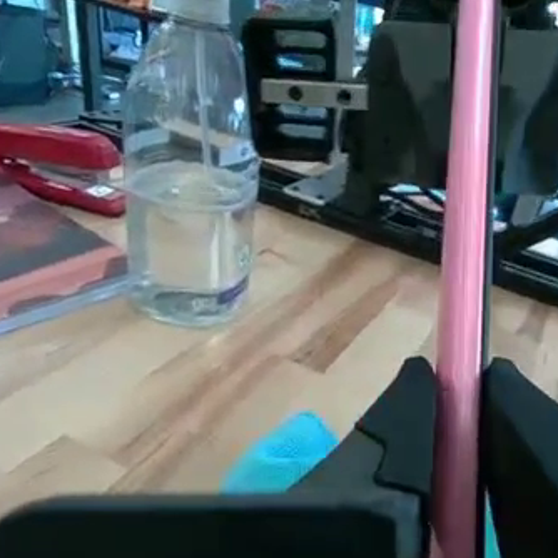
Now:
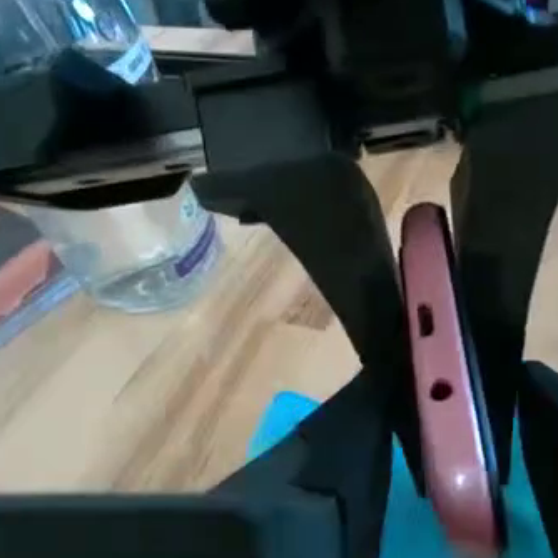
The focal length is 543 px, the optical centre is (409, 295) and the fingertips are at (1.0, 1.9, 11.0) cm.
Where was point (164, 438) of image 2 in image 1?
[173, 422]
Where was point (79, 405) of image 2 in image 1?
[108, 378]
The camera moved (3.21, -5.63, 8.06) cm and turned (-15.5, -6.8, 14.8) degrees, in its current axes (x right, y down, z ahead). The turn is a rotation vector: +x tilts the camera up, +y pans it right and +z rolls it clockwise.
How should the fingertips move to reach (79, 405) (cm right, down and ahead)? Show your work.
Same point in image 1: (108, 378)
Lens distortion: small
With the camera's turn undone = (108, 378) rotated by (15.5, 6.8, -14.8) degrees = (202, 292)
Parallax in x = 202 − 79 = 123 px
Pixels from centre = 202 − 409 = -207 px
Depth = (focal length × move right − pixels from centre × move ahead) ÷ parallax = (543 × 3.21 − (-207) × 8.06) ÷ 123 = (1743.03 − (-1668.42)) ÷ 123 = 3411.45 ÷ 123 = 27.7 cm
Right of the camera ≈ -17.1 cm
Down from the camera ≈ 5.7 cm
Offset = (right, down, depth) − fingertips = (-17.1, 5.7, 27.7) − (1.0, 1.9, 11.0) = (-18.1, 3.8, 16.7) cm
Between the fingers? no
